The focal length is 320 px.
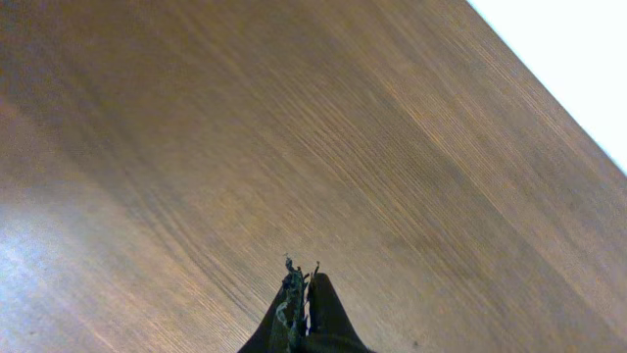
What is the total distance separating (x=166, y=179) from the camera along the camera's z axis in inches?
12.32

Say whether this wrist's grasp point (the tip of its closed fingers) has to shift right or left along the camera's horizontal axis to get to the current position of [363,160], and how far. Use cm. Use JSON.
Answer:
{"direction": "right", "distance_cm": 5.4}

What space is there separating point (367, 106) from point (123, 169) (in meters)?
0.26

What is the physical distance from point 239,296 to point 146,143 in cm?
17.7

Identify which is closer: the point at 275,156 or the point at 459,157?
the point at 275,156

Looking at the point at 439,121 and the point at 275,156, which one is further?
the point at 439,121

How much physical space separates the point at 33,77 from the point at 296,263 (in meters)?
0.31

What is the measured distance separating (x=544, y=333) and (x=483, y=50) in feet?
1.09

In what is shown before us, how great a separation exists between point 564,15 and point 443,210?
221 mm

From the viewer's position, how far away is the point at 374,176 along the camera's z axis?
341mm

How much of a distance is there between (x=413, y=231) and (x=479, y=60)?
0.21 metres

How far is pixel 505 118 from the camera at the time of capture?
36.5 centimetres

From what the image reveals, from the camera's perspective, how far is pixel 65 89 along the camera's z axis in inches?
11.98

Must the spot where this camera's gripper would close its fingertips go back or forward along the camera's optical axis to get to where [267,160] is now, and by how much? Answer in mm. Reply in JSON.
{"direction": "forward", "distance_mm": 232}

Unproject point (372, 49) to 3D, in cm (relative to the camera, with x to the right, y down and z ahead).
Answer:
(6.4, -14.0, 34.8)

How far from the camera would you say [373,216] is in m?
0.34

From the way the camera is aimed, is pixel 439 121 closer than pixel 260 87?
No

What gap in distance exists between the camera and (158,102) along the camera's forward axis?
315 millimetres

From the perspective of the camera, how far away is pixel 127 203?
1.009 feet

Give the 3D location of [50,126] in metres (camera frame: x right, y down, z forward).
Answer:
(-0.252, -0.049, 0.301)

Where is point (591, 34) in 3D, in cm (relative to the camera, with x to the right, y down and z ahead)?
(26.3, -13.5, 29.9)

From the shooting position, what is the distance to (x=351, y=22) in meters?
0.35

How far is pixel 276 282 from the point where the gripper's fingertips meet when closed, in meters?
0.24

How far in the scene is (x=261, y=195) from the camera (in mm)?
324

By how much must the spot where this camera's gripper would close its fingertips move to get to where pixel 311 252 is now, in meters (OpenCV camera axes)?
(-0.002, 0.044, 0.233)
